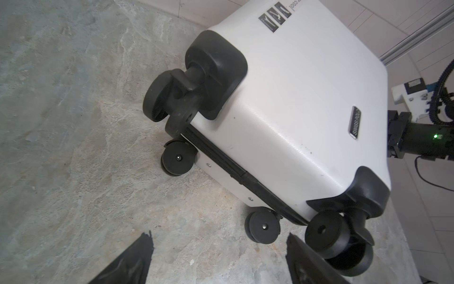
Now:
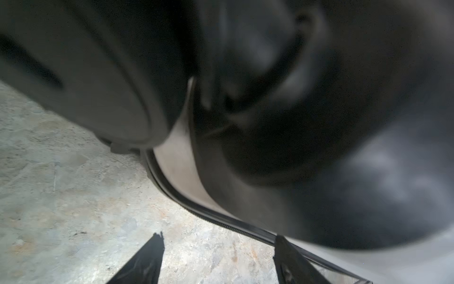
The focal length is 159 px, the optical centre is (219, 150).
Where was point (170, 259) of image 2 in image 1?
[209, 246]
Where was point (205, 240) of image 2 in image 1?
[231, 233]
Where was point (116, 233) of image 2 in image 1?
[175, 227]
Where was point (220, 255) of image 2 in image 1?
[244, 245]
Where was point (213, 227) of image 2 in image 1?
[235, 224]
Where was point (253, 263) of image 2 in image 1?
[274, 254]
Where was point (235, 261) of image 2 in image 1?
[257, 251]
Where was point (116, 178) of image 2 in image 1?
[172, 194]
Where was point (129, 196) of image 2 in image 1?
[180, 204]
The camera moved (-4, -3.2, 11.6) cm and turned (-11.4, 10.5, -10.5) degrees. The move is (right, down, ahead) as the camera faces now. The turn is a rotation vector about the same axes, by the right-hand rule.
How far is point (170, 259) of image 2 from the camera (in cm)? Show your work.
In image 1: (209, 246)
Lens distortion: small, but non-square pixels can throw off triangulation
Depth: about 19.7 cm
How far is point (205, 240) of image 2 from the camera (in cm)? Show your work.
In image 1: (231, 233)
Lens distortion: small, but non-square pixels can throw off triangulation
Depth: about 22.4 cm
